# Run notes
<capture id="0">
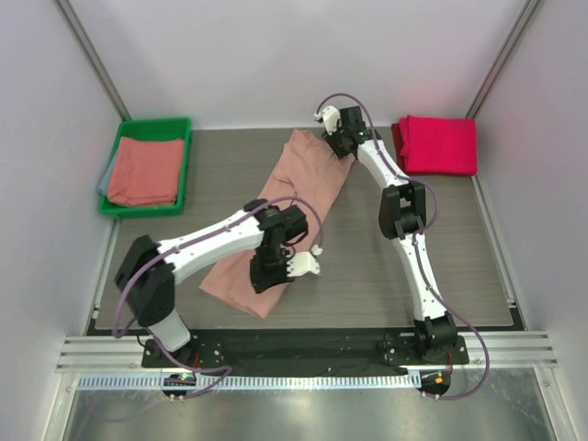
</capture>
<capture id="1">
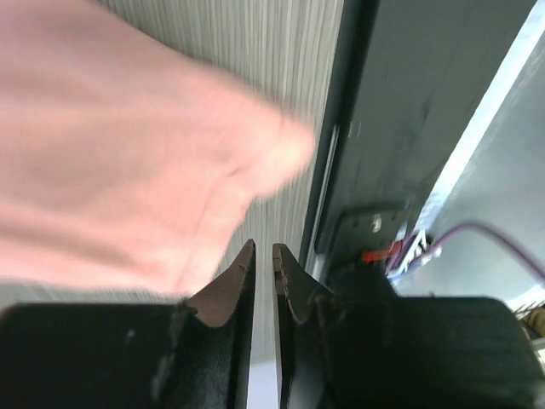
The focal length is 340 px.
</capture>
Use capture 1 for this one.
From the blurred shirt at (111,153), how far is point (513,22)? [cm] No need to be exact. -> 26
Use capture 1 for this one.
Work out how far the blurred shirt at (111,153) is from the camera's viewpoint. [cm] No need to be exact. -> 20
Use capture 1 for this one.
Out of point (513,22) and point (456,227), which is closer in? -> point (513,22)
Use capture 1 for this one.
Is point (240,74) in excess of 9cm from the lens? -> yes
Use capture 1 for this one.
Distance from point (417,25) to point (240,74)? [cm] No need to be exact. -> 11
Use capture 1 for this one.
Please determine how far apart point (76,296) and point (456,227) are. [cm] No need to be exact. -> 40
